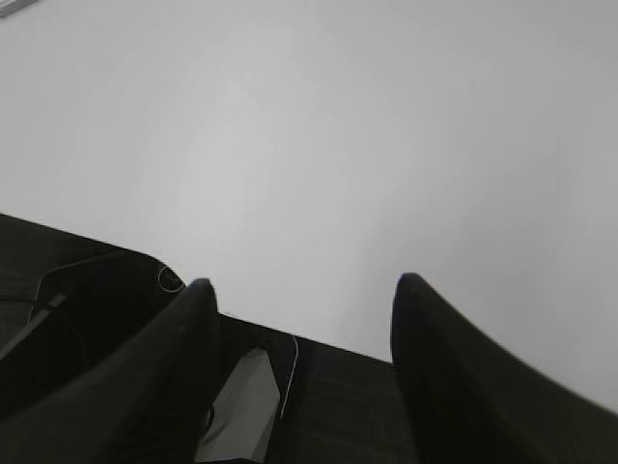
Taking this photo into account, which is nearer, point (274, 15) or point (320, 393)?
point (274, 15)

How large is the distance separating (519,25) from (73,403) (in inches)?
12.57

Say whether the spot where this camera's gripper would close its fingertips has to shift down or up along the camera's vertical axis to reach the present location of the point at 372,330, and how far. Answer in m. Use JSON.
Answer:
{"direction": "down", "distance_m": 0.049}

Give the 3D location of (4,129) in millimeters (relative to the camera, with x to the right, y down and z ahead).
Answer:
(-203, -57, 317)

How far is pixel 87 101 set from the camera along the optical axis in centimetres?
31.4

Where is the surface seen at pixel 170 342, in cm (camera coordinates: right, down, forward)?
(-2.5, 2.3, 8.6)

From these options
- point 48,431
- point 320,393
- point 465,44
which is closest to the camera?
point 48,431

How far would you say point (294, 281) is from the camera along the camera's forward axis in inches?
12.17

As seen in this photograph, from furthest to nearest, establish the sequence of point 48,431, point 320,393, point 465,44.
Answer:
point 320,393, point 465,44, point 48,431

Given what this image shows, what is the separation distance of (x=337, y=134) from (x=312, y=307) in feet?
0.37

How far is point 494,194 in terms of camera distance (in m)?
0.30

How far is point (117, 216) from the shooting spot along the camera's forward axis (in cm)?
31.4

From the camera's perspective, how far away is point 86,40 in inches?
12.34

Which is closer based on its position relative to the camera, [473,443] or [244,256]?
[473,443]

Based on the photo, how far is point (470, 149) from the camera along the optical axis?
0.30 metres

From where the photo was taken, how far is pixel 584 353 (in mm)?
300

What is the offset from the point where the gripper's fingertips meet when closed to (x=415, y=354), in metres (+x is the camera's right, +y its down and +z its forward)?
(0.024, 0.004, -0.020)

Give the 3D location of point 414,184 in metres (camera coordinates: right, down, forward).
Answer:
(0.067, -0.019, 0.304)

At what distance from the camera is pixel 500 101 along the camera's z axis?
0.30 m

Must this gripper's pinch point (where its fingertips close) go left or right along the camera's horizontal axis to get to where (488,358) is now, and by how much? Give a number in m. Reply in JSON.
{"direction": "right", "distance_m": 0.032}

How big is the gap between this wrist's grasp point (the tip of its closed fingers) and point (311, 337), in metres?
0.20

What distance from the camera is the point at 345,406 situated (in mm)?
829

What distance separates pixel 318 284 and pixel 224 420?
30.0 cm

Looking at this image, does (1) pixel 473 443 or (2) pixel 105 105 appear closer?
(1) pixel 473 443

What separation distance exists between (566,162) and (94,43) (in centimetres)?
31.3

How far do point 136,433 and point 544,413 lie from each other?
0.06 meters

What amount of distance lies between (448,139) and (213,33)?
0.545ft
